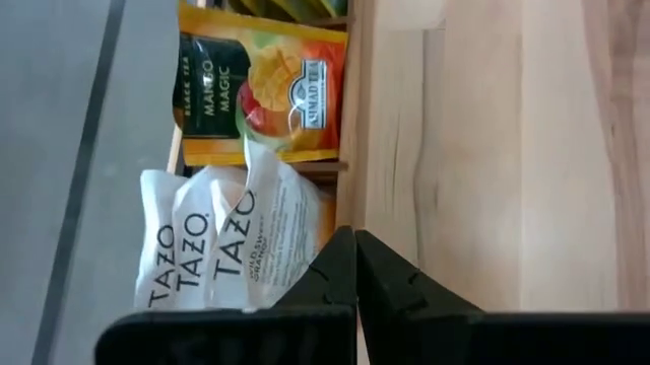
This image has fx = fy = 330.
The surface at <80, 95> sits 53.2 inches from the camera.
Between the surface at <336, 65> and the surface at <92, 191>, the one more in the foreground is the surface at <336, 65>.
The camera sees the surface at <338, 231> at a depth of 4.0 inches.
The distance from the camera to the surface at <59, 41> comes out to 56.2 inches.
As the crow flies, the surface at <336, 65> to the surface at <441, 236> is 4.3 inches.
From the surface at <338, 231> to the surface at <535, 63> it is 6.6 inches.
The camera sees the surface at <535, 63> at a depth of 7.4 inches.
